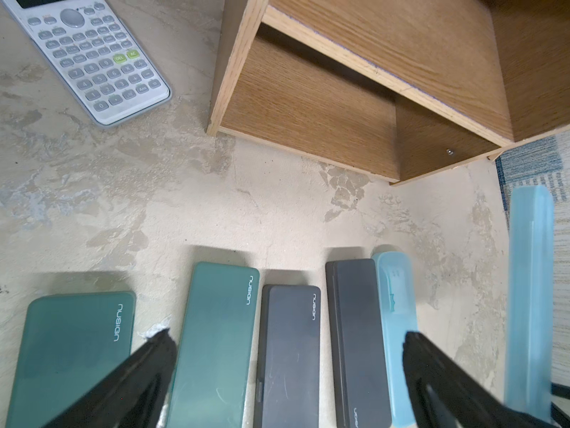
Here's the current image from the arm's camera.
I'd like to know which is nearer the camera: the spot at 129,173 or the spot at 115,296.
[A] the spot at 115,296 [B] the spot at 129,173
[A]
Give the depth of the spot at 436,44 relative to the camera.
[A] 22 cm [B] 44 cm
[A]
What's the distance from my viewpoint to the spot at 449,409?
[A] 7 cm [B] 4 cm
[A]
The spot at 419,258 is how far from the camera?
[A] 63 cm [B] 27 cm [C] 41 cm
[C]
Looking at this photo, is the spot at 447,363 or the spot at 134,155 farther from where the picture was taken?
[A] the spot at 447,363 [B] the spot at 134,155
[B]
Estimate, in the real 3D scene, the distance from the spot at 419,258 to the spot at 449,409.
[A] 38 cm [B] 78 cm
[A]
